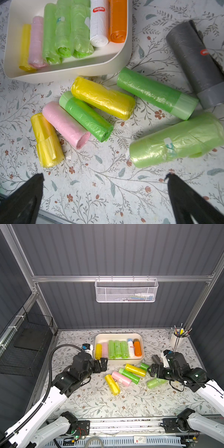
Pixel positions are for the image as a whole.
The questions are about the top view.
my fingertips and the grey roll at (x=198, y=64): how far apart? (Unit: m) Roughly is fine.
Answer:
0.23
